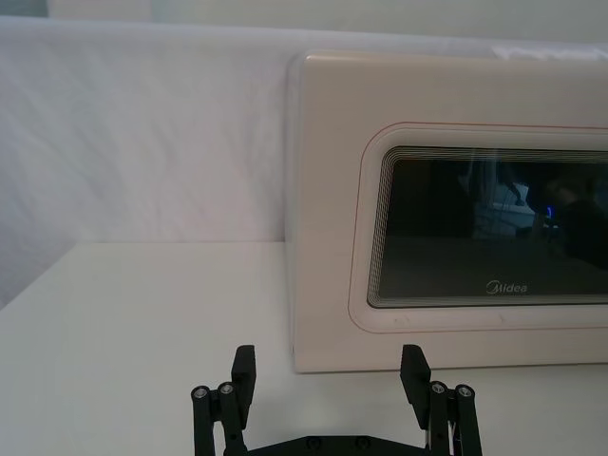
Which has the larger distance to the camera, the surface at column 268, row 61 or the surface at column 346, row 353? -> the surface at column 268, row 61
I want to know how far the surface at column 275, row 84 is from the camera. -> roughly 48.7 cm
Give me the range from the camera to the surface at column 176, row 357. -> roughly 33.9 cm
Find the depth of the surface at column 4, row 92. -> roughly 45.5 cm
